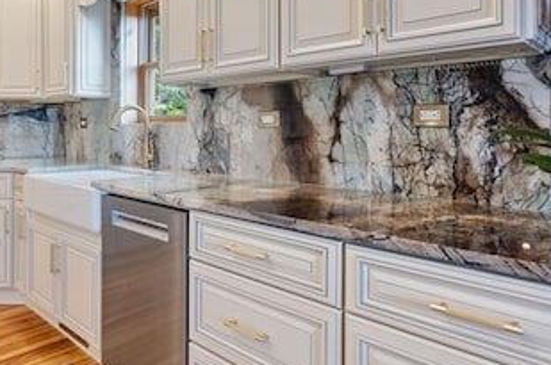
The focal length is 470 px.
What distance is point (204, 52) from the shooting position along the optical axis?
6.56 feet

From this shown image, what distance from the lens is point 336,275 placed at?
127 centimetres

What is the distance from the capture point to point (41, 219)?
2.61 metres

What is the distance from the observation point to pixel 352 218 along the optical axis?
1.36 meters

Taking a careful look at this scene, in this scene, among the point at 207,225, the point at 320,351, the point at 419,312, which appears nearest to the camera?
the point at 419,312

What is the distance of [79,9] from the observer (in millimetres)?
2994

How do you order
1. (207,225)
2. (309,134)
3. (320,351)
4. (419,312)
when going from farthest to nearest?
(309,134) → (207,225) → (320,351) → (419,312)

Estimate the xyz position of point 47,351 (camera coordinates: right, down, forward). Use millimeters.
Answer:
(-1211, 874, 2486)

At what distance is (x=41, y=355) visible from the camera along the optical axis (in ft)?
8.02

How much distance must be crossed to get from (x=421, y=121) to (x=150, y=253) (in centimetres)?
113

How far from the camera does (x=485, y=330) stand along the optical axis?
3.39ft

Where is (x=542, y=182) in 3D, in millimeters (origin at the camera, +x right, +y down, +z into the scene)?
(811, -13, 1509)

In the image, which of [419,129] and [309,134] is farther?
[309,134]

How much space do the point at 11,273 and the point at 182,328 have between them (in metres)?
1.93

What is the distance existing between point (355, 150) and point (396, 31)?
24.1 inches

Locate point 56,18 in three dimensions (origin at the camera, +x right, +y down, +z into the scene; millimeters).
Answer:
(-1605, -1202, 3154)

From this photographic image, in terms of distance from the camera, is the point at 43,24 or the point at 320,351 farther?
the point at 43,24

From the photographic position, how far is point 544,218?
143 centimetres

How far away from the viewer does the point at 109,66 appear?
320 cm

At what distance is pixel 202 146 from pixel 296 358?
4.84 feet

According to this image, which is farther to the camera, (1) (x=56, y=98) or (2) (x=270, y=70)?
(1) (x=56, y=98)

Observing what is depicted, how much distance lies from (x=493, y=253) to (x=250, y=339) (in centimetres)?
81

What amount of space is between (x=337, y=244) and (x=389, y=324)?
219mm
